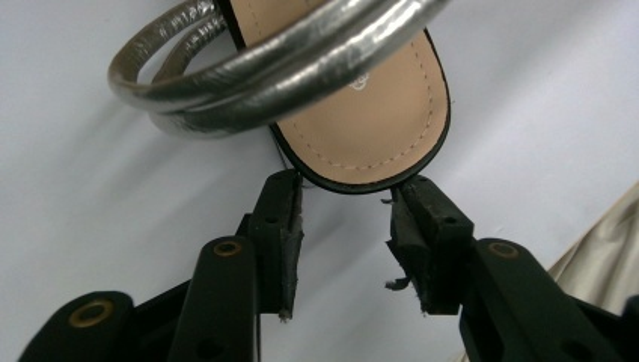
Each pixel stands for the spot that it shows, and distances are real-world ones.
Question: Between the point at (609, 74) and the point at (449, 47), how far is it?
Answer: Roughly 79 millimetres

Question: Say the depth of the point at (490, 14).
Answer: Roughly 148 millimetres

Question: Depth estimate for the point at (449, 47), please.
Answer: Roughly 146 millimetres

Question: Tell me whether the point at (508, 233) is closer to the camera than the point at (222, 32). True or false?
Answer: False

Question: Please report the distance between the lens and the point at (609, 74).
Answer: Roughly 153 millimetres

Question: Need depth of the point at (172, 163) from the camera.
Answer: Roughly 136 millimetres

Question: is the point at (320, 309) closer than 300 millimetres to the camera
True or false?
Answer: True

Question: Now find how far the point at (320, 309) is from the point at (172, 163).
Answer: Roughly 88 millimetres

